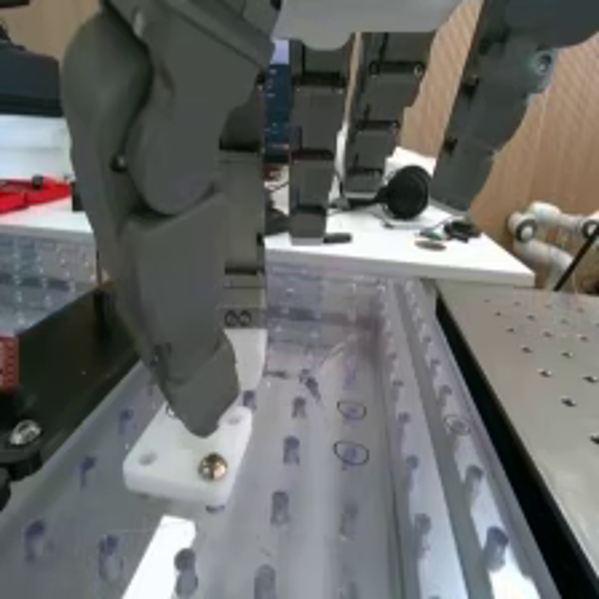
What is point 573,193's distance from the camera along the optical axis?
2313 mm

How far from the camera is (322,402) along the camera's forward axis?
179 mm

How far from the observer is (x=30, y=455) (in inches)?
5.15

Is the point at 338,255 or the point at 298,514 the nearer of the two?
the point at 298,514

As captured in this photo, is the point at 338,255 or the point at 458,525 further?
the point at 338,255

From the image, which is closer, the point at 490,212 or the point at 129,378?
the point at 129,378

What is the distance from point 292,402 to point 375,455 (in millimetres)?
45

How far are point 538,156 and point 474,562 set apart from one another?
2668mm

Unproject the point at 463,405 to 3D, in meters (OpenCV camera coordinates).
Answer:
(0.080, 0.040, 0.181)

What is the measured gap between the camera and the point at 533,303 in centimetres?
30.6

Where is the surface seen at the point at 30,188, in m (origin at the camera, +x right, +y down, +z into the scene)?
(-0.643, -0.195, 0.856)

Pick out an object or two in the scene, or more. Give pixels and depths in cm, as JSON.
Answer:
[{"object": "thin dark oval paper clip", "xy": [351, 453], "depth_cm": 15.2}]

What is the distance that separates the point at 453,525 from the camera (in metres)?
0.126

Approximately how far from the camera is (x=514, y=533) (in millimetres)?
124

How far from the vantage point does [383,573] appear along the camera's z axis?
11.1 cm

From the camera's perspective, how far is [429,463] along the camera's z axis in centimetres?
14.9

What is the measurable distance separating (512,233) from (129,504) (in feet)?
8.418

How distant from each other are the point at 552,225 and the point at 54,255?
2.527 m
